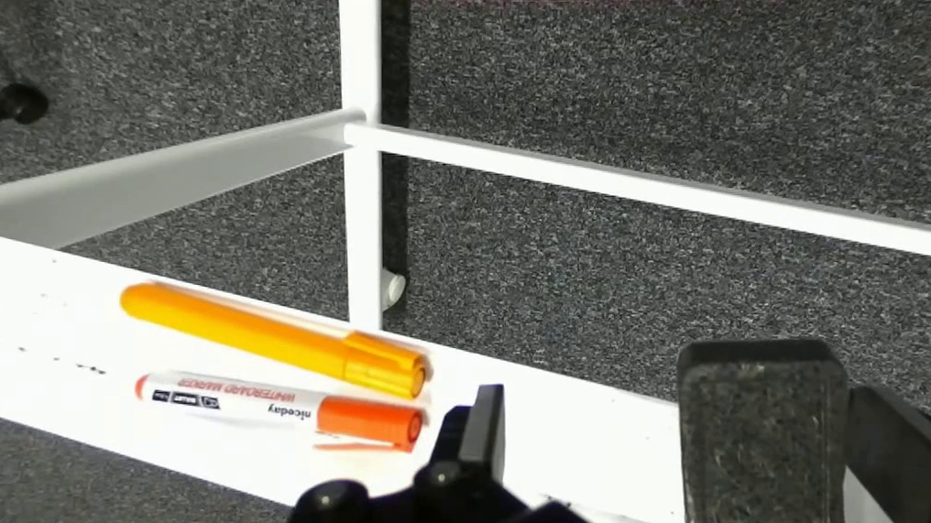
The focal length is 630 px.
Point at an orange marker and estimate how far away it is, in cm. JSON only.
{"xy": [353, 358], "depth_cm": 25.5}
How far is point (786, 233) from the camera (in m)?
0.960
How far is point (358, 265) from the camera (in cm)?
105.7
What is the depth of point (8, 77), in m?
1.198
